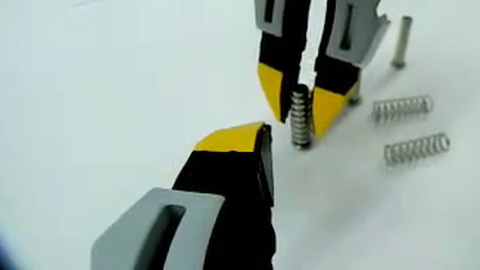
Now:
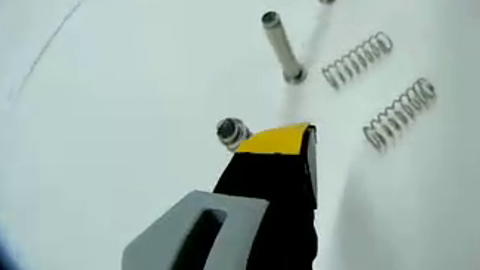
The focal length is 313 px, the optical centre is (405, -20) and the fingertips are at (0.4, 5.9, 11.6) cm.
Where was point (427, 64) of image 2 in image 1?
[453, 129]
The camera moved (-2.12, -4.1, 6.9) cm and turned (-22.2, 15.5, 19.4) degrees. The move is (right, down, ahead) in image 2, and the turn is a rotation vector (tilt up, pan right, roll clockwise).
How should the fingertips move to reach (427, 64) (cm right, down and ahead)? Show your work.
Match in image 1: (453, 129)
Lens distortion: too large to triangulate
Depth by eye: about 21.9 cm
Right of the camera = (x - centre x) * depth / focal length = (427 - 405) * 21.9 / 313 = 1.5 cm
Down from the camera = (y - centre y) * depth / focal length = (64 - (-20)) * 21.9 / 313 = 5.9 cm
Offset = (right, down, depth) - fingertips = (1.5, 5.9, 21.9) - (0.4, 5.9, 11.6) = (1.1, 0.0, 10.3) cm
If I closed now, would that point be between the fingertips? no
